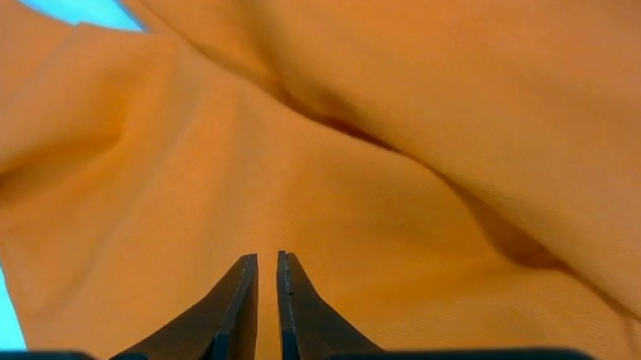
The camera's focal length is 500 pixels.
Operator: Measure the gap from the fingertips to the orange cloth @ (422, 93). Measure in cm. Leave out the unit.
Robot: 13.6
